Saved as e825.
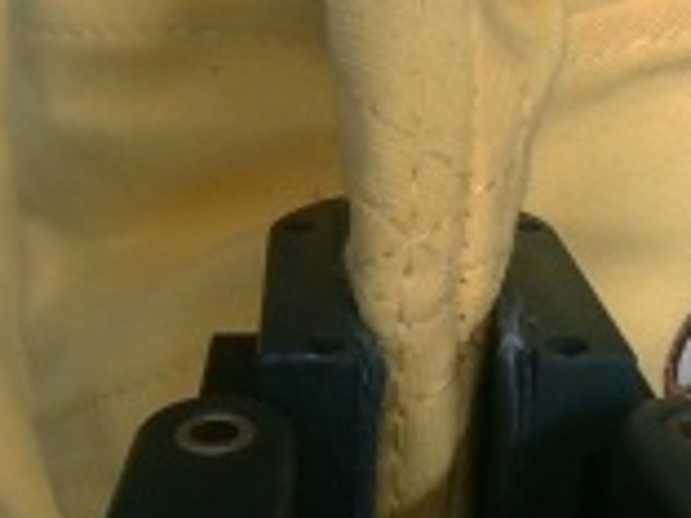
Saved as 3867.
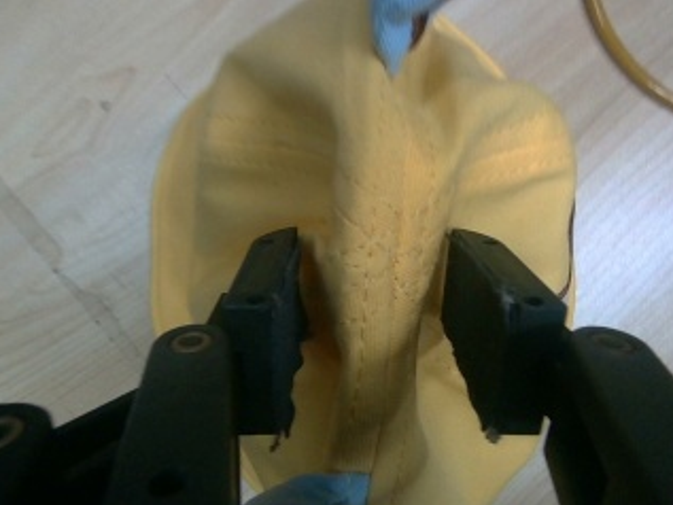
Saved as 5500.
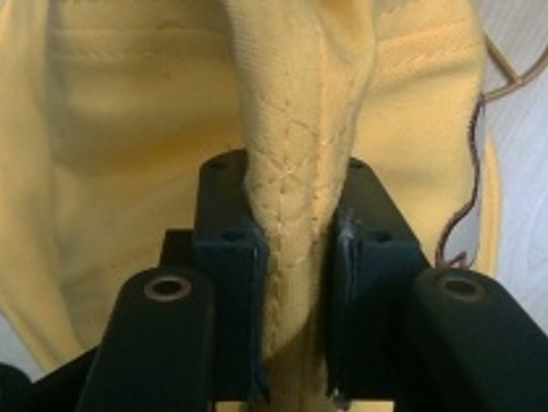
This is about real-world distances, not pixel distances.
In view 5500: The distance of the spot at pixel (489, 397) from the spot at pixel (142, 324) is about 1.5 inches.
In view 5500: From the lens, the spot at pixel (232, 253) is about 3.2 inches away.
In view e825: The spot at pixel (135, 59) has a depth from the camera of 5.6 inches.
